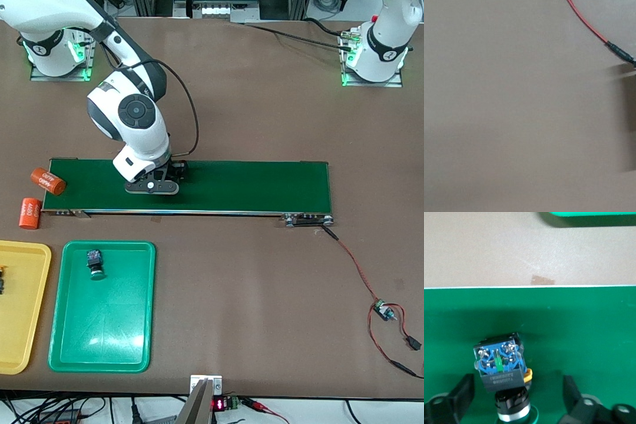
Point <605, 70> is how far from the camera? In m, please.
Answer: roughly 0.578 metres
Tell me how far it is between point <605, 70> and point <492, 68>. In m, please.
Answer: roughly 0.188 metres
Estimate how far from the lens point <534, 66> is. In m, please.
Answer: roughly 0.577 metres
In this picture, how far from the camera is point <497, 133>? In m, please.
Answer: roughly 0.595 metres
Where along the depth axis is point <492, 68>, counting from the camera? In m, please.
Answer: roughly 0.578 metres
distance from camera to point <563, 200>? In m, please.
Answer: roughly 0.614 metres
